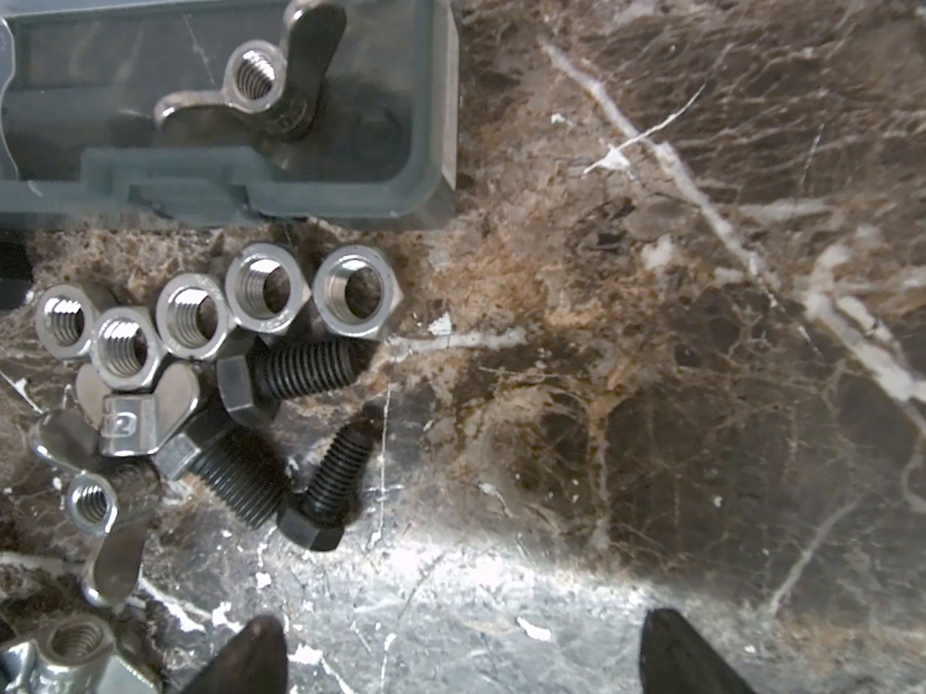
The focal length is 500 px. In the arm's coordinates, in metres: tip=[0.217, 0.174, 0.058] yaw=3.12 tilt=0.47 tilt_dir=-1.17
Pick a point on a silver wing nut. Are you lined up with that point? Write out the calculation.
Silver wing nut: pixel (74, 664)
Going straight down, the gripper lands at: (496, 535)
Offset right in the image ≈ -0.128 m
Offset up in the image ≈ -0.041 m
Image right, in the arm's axes = (cos(yaw), sin(yaw)) = (cos(3.12), sin(3.12)) = (-1.000, 0.022)
Image up, in the arm's axes = (-sin(yaw), cos(yaw)) = (-0.022, -1.000)
Move = offset right × image right + offset up × image up = -0.128 × (-1.000, 0.022) + (-0.041) × (-0.022, -1.000) = (0.129, 0.038) m
Target = tip + move = (0.217, 0.174) + (0.129, 0.038) = (0.346, 0.212) m
Length of the move = √(0.129² + 0.038²) = 0.134 m
Lined up (within 0.02 m)? 0.134 ≥ 0.02, so no
